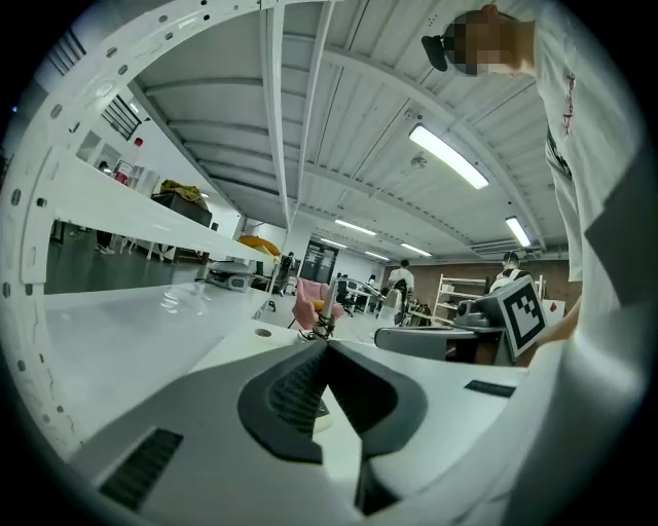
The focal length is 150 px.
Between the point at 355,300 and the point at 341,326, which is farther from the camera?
the point at 355,300

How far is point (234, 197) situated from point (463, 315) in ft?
5.012

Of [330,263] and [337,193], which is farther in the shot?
[330,263]

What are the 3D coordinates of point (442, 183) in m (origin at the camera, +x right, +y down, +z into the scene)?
(1.872, -1.264, 2.031)

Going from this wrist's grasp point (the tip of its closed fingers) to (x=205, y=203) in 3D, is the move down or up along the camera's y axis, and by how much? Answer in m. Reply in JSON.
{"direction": "up", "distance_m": 0.342}

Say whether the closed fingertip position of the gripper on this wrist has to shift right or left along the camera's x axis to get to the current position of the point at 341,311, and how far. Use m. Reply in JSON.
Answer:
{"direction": "right", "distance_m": 0.205}

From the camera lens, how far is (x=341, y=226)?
177.59 inches

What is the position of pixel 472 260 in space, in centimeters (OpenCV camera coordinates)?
(454.5, -1.2, 382.7)

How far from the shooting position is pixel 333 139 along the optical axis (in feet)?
6.223

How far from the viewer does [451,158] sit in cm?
120.9

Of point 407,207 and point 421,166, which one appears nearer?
point 421,166

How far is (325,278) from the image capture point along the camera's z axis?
447.2 cm

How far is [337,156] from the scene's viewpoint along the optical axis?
7.353 feet

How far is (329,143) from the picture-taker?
1992 mm

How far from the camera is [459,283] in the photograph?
4.081 metres

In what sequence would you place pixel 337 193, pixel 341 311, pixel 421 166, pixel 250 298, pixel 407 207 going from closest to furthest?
pixel 250 298 → pixel 421 166 → pixel 341 311 → pixel 407 207 → pixel 337 193

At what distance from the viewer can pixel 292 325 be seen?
2350mm

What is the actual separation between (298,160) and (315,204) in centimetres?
317.1

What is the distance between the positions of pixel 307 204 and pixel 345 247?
1.642m

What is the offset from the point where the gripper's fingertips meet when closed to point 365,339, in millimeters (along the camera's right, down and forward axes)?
(696, 1410, 2542)

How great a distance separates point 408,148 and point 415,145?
0.359 feet

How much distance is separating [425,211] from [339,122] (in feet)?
8.153

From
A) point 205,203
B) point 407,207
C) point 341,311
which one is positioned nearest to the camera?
point 205,203

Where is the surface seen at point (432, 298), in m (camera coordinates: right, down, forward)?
(3.463, 1.248, 4.489)

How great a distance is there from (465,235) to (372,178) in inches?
117.93

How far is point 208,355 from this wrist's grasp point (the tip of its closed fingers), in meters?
0.342

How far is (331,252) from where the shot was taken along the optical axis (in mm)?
4542
